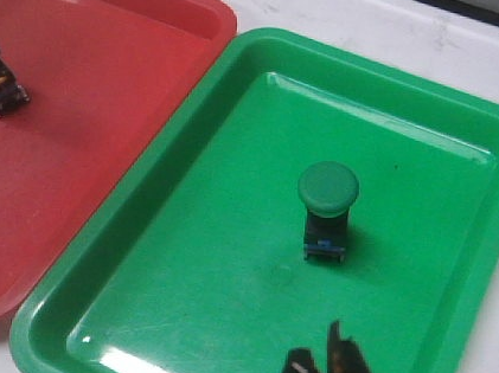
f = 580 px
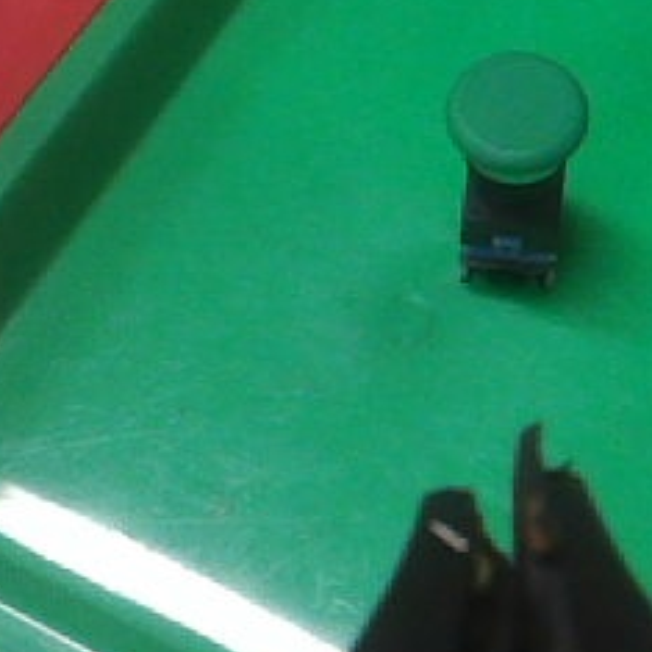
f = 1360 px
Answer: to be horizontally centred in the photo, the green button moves left.
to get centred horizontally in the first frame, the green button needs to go left.
